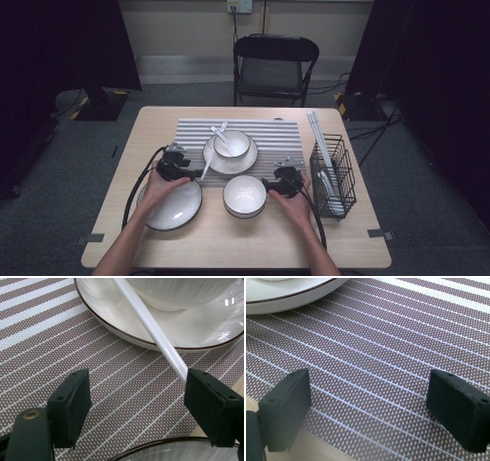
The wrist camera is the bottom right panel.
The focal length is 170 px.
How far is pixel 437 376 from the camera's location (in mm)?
83

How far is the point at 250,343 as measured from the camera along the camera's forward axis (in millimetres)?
120

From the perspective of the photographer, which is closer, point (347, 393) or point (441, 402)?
point (441, 402)

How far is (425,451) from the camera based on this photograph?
0.094 metres

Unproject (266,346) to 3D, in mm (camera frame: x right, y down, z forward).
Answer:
(-78, -18, 120)

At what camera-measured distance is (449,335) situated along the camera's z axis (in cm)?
13.7

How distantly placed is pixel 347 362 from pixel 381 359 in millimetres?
25

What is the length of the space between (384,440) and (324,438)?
34 mm

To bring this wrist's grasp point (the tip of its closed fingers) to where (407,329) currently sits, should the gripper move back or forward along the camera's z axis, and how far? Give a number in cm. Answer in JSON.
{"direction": "forward", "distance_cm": 2.5}

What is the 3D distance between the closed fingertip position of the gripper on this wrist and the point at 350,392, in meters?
0.015

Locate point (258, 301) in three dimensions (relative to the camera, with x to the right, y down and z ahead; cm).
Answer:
(-6.8, -4.3, 9.7)

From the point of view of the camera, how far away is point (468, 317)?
5.88 inches

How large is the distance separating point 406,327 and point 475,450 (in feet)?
0.320

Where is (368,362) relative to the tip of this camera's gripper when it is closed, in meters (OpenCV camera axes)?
(0.000, -0.011, 0.007)

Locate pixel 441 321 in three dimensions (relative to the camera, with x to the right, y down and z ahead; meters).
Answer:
(0.062, -0.040, 0.145)

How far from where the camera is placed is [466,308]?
155 mm

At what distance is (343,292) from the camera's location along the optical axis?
15.6cm

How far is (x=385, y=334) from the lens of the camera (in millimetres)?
133

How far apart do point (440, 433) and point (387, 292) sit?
12.8 cm

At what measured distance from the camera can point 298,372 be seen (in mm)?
81

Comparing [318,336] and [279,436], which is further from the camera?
[318,336]

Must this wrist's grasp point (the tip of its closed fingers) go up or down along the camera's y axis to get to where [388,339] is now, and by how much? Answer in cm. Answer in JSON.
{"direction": "up", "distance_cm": 3.0}

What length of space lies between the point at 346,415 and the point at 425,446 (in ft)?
0.157

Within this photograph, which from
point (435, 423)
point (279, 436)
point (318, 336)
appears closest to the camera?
point (279, 436)

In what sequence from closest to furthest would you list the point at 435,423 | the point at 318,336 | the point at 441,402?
the point at 441,402 < the point at 435,423 < the point at 318,336

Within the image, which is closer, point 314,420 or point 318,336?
point 314,420

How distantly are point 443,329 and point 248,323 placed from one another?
161mm
